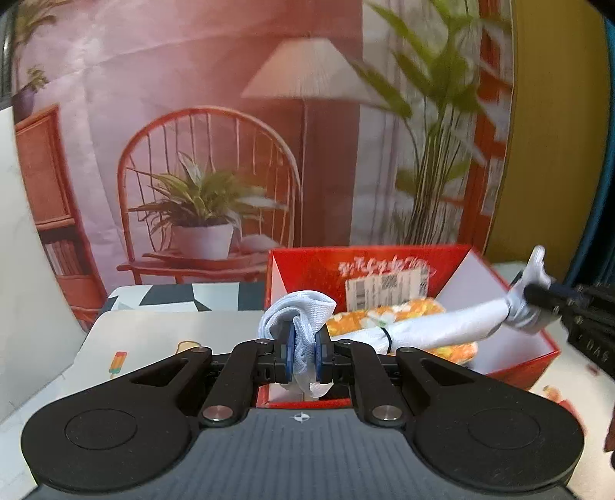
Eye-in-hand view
Prompt: Locate an open red box and estimate the distance from the camera (meters).
Response: column 511, row 369, 0.192 m

Prompt: What's the distance to point column 483, row 116 from the camera position?
Response: 0.492 m

Prompt: Find a rolled white cloth and give the pixel.
Response: column 434, row 327

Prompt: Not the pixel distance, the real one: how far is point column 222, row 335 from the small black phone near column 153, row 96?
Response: I can't spot any small black phone.

